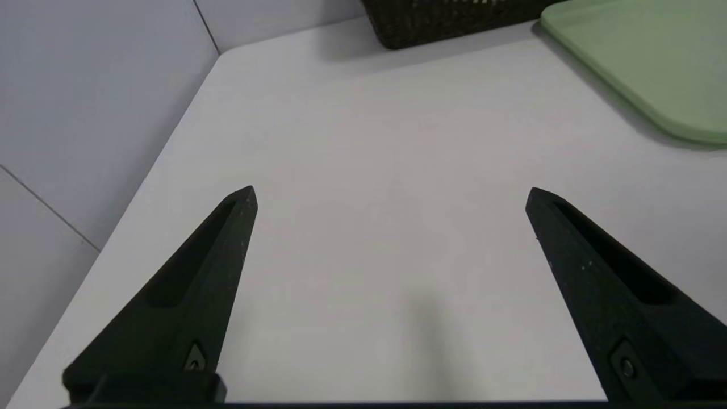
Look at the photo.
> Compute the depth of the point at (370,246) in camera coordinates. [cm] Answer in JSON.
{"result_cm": 23.8}
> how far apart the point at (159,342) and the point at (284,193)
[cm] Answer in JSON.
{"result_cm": 23.5}
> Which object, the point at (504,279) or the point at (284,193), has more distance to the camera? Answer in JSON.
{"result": "point at (284,193)"}
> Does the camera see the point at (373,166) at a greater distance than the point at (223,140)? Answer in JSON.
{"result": false}
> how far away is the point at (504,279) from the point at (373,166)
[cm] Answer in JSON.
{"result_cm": 13.7}
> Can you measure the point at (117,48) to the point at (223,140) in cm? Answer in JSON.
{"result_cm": 14.6}
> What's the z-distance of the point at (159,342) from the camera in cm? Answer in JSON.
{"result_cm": 6.6}
